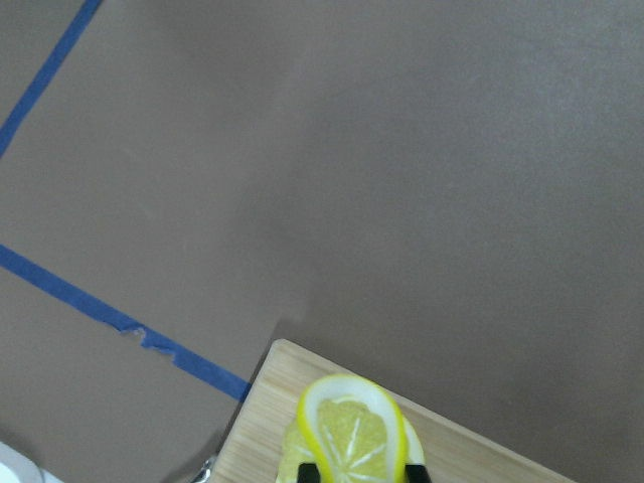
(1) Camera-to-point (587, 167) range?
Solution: Roughly 247 mm.
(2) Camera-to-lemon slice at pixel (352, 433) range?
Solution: Roughly 160 mm.
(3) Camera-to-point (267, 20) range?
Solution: Roughly 269 mm.
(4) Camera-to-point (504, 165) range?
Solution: Roughly 249 mm.
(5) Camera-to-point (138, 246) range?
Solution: Roughly 251 mm.
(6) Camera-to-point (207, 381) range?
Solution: Roughly 237 mm.
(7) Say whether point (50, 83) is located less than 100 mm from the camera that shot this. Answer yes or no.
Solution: no
